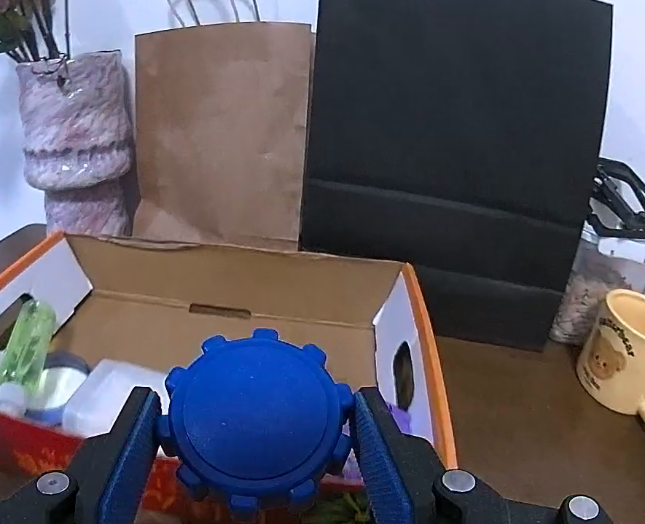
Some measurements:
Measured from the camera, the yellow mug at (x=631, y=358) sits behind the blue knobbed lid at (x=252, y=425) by 7.7 inches.
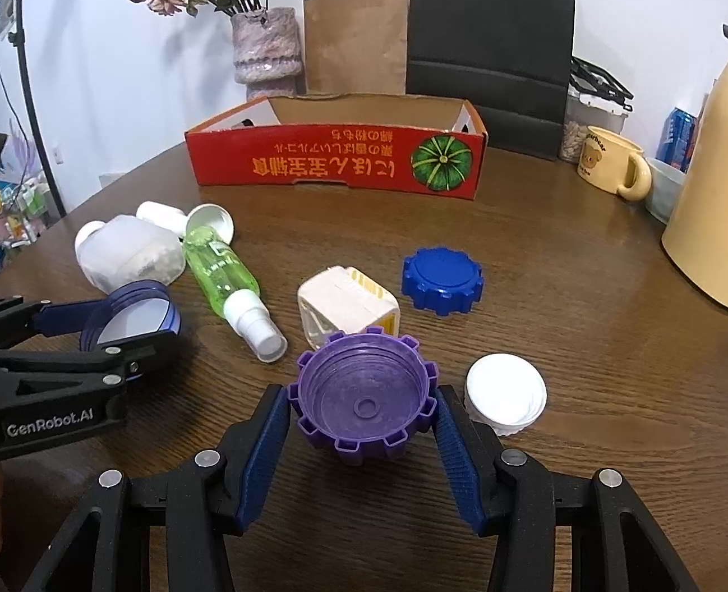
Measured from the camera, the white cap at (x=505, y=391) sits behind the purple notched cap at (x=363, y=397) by 0.9 inches.
